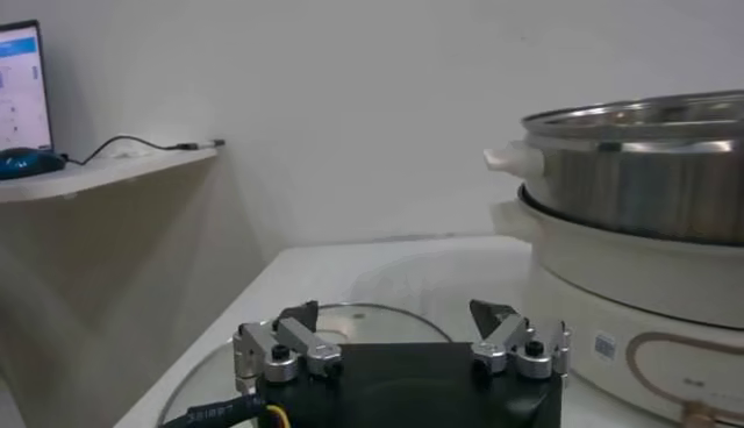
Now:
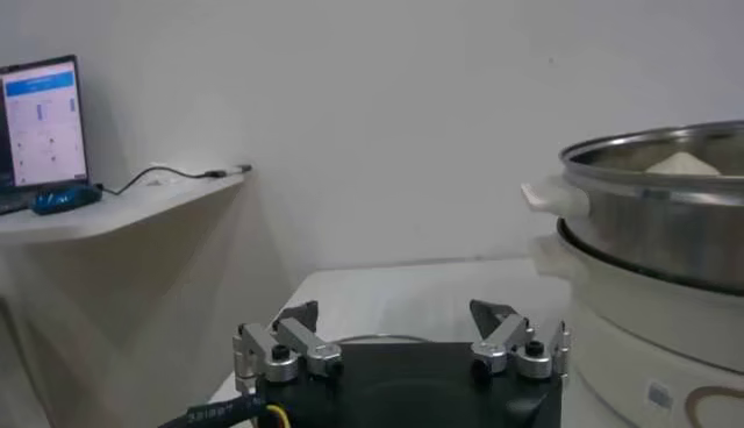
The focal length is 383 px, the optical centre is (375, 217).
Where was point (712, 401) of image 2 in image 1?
[649, 347]
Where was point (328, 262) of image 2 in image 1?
[302, 239]
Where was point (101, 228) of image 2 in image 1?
[61, 190]
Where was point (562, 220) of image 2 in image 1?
[522, 186]
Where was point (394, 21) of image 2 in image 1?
out of view
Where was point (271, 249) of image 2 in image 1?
[244, 225]
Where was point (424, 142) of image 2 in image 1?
[398, 118]
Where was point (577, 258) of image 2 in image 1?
[534, 218]
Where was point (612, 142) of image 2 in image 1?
[571, 114]
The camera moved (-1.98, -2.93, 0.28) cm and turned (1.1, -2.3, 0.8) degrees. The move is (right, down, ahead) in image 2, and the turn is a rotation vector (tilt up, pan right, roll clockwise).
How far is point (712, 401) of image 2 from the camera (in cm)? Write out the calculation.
Same point in image 1: (649, 347)
Lens distortion: small
Corrected for the turn = (649, 347) rotated by (-1.1, 2.3, -0.8) degrees = (677, 355)
Shift in y = 355 - 401 = -46 px
Pixels from centre = 355 - 217 = 138 px
Depth = (focal length * move down - pixels from centre * move ahead) / shift = (383 * (-2.93) - 138 * 0.28) / (-46) = (-1122.19 - 38.64) / (-46) = -1160.83 / (-46) = 25.2 cm
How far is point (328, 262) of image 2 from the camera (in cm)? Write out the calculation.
Same point in image 1: (302, 239)
Lens distortion: small
Corrected for the turn = (302, 239) rotated by (-1.1, 2.3, -0.8) degrees = (318, 247)
Shift in y = 247 - 262 = -15 px
Pixels from centre = 247 - 217 = 30 px
Depth = (focal length * move down - pixels from centre * move ahead) / shift = (383 * (-2.93) - 30 * 0.28) / (-15) = (-1122.19 - 8.4) / (-15) = -1130.59 / (-15) = 75.4 cm
